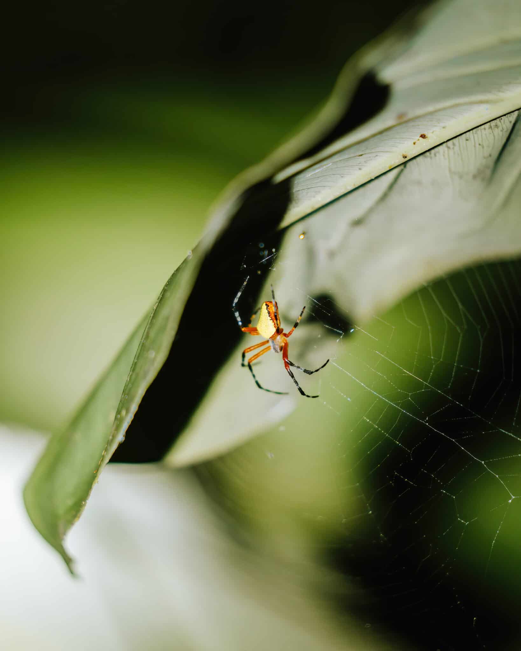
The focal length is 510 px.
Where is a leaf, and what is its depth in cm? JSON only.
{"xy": [101, 419], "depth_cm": 10.7}
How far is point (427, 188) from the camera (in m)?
0.142
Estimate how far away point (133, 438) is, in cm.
14.1
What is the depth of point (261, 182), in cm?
11.3
